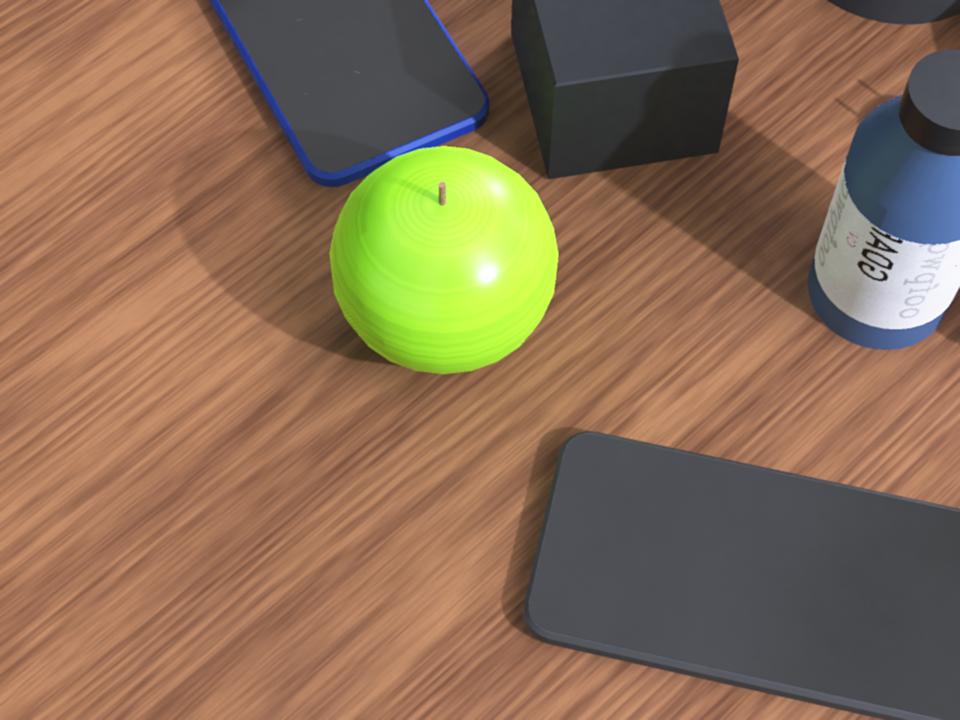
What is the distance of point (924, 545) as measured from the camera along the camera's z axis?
561 millimetres

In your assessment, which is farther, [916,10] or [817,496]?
[916,10]

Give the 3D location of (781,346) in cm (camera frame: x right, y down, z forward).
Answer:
(10.5, -0.5, 60.5)

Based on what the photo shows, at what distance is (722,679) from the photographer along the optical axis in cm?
54.2

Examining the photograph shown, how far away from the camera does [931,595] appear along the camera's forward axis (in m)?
0.553

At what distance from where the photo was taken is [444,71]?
65.1 cm

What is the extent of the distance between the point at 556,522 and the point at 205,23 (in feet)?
0.821

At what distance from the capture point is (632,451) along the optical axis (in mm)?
576

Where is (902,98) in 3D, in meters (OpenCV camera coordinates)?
(0.128, -0.079, 0.523)

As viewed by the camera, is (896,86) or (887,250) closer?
(887,250)

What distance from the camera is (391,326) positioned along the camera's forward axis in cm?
55.4

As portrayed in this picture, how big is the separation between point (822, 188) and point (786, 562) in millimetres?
153

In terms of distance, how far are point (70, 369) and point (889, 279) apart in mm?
279

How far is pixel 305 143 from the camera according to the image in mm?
635

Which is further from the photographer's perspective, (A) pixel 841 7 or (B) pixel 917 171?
(A) pixel 841 7

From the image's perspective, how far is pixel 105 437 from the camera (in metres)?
0.587

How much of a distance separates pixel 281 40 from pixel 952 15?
260mm

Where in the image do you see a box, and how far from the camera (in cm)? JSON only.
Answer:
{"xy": [624, 80], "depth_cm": 59.2}
